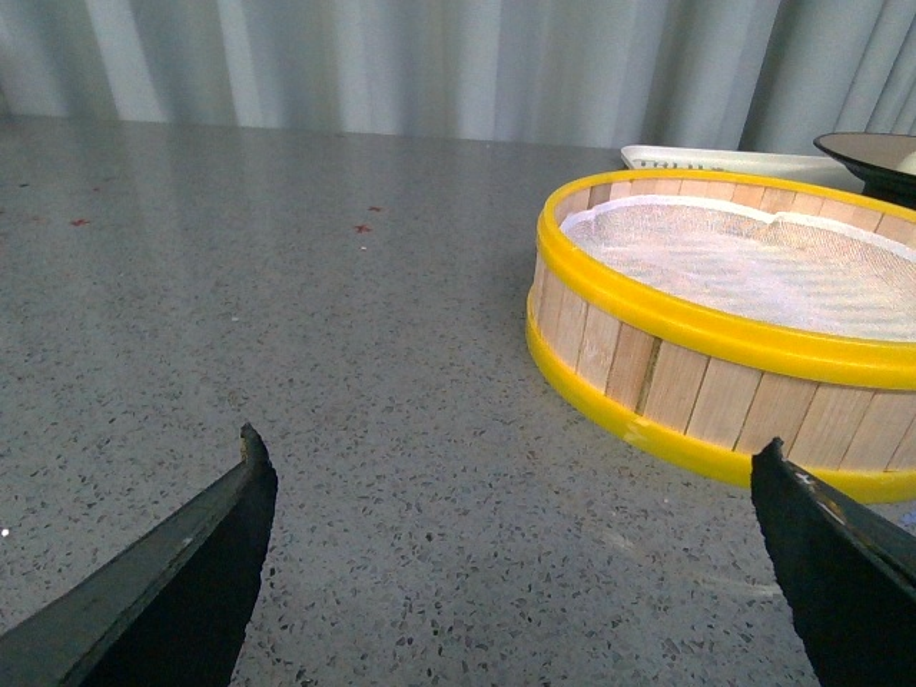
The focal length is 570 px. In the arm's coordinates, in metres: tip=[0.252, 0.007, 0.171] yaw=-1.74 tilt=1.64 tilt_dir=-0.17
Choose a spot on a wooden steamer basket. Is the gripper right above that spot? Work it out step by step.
Wooden steamer basket: at (694, 382)
Going straight down, the gripper lands: below the picture
Gap right in the picture ≈ 0.079 m
Gap up in the picture ≈ 0.100 m
Picture right, in the arm's axes = (cos(yaw), sin(yaw)) = (cos(-1.74), sin(-1.74)) = (-0.168, -0.986)
Picture up, in the arm's axes = (-sin(yaw), cos(yaw)) = (0.986, -0.168)
Move = gap right · picture right + gap up · picture up = 0.079 · (-0.168, -0.986) + 0.100 · (0.986, -0.168) = (0.085, -0.095) m
Goal = tip + move = (0.252, 0.007) + (0.085, -0.095) = (0.337, -0.088) m
Distance to move = √(0.085² + (-0.095)²) = 0.127 m
Lined up (within 0.02 m)? 0.127 ≥ 0.02, so no
